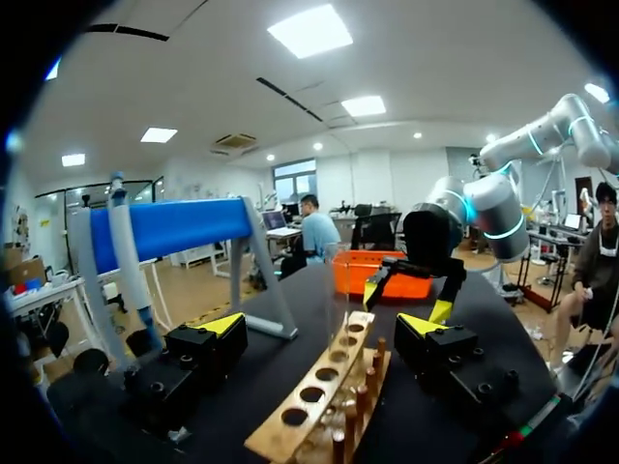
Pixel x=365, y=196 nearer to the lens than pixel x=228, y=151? nope
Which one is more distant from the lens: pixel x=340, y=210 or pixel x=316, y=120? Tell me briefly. Between pixel x=340, y=210 and pixel x=316, y=120, the more distant from the lens is pixel x=340, y=210.
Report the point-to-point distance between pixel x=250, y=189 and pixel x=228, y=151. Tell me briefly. As the crow flies, pixel x=250, y=189 to pixel x=228, y=151 is 1.53 m.
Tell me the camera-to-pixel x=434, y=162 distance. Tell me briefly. Along the camera's viewing axis, pixel x=434, y=162 is 4.27 m out.
